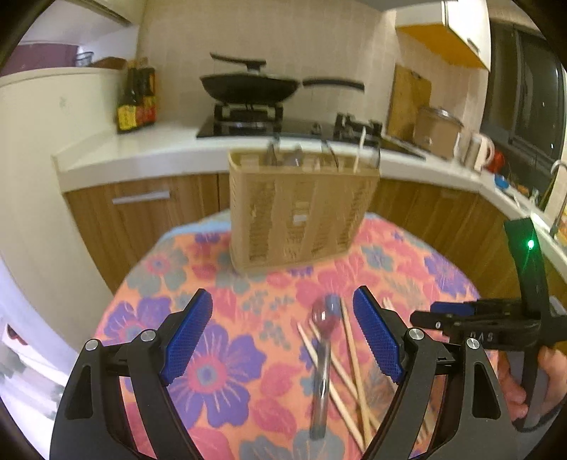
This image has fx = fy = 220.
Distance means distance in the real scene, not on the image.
The segment joining point [195, 78] and point [270, 295] has a length of ninety-three centimetres.
The segment joining point [170, 327] and point [267, 81] has a length of fifty-nine centimetres.
The segment joining point [107, 258] and point [281, 53] has a length of one hundred three centimetres.
Measured from the camera, point [281, 53] is seventy-two centimetres away.
Between point [107, 258] and point [216, 385], the more distant from the lens is point [107, 258].
The range from the camera to point [270, 295] is twenty-six centimetres.
The camera sees point [170, 327] at a depth of eight centimetres.
The distance from the camera to point [267, 81] is forty-seven centimetres.
